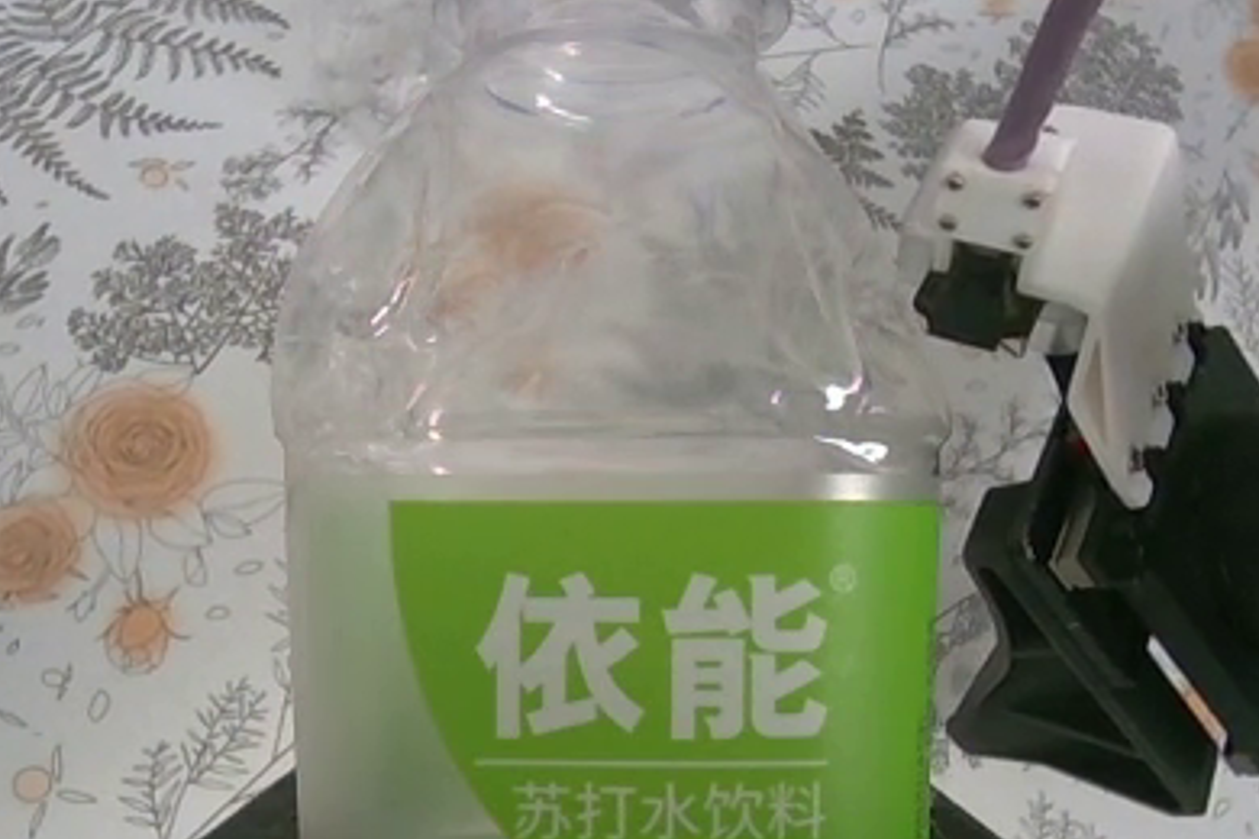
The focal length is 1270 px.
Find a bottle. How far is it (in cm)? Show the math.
Position in the image: (618, 424)
Endpoints: (295, 609), (934, 609)
Size in pixels = 934 − 295 = 639 px
Physical size ≈ 5.1 cm
Distance = focal length × physical size / size in pixels = 1270 × 5.1 / 639 = 10.1 cm
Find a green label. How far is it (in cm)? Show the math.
Position in the image: (682, 698)
Endpoints: (456, 759), (924, 759)
Size in pixels = 924 − 456 = 468 px
Physical size ≈ 3.7 cm
Distance = focal length × physical size / size in pixels = 1270 × 3.7 / 468 = 10.0 cm
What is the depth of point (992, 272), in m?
0.244
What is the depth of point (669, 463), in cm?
9.3
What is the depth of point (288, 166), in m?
0.399
